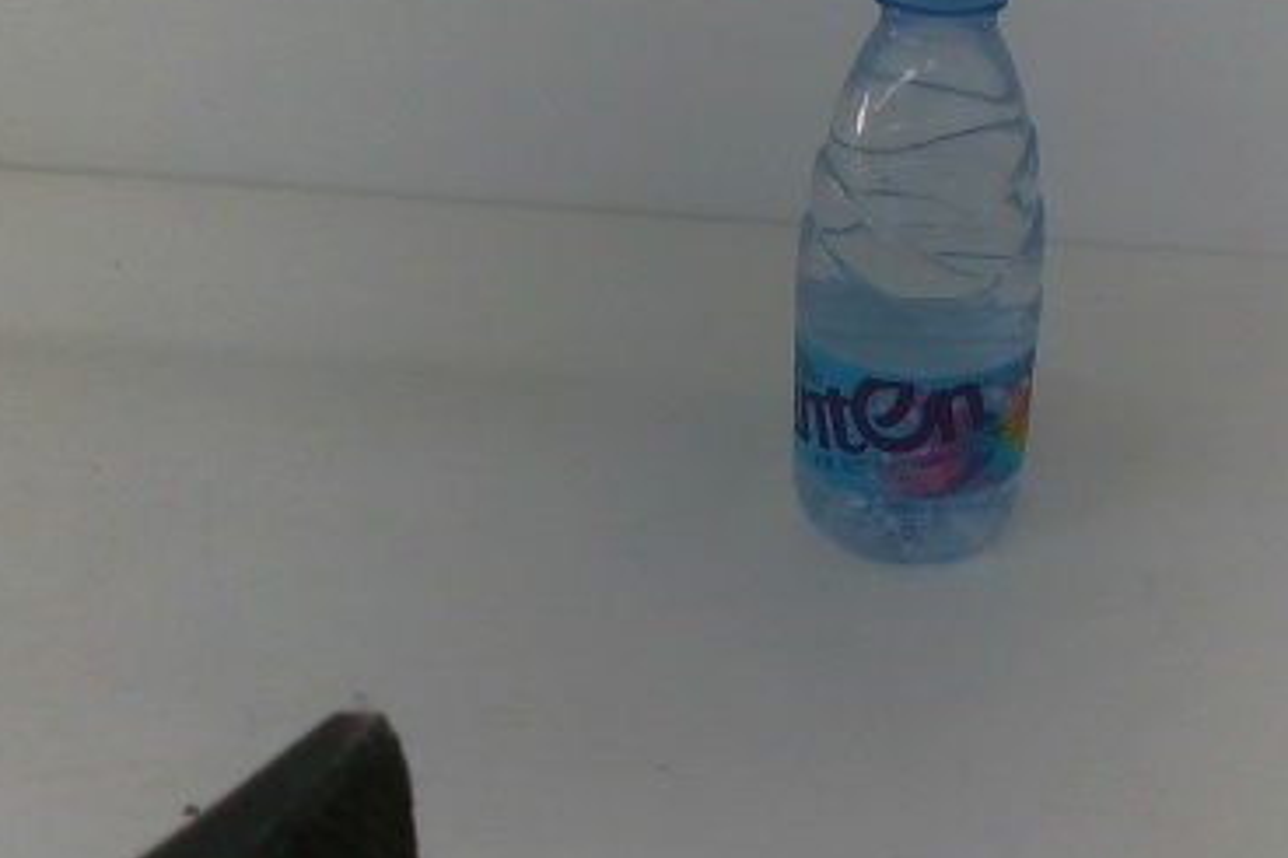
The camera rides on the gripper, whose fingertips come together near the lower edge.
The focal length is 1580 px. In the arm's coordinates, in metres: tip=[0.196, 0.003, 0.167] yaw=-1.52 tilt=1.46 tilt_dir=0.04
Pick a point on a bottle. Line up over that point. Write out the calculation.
Bottle: at (922, 229)
Going straight down, the gripper lands: below the picture
Gap right in the picture ≈ 0.022 m
Gap up in the picture ≈ 0.279 m
Picture right, in the arm's axes = (cos(yaw), sin(yaw)) = (cos(-1.52), sin(-1.52)) = (0.051, -0.999)
Picture up, in the arm's axes = (-sin(yaw), cos(yaw)) = (0.999, 0.051)
Move = gap right × picture right + gap up × picture up = 0.022 × (0.051, -0.999) + 0.279 × (0.999, 0.051) = (0.280, -0.008) m
Goal = tip + move = (0.196, 0.003) + (0.280, -0.008) = (0.476, -0.005) m
Length of the move = √(0.280² + (-0.008)²) = 0.280 m
Lined up before the move (within 0.02 m)? 0.280 ≥ 0.02, so no
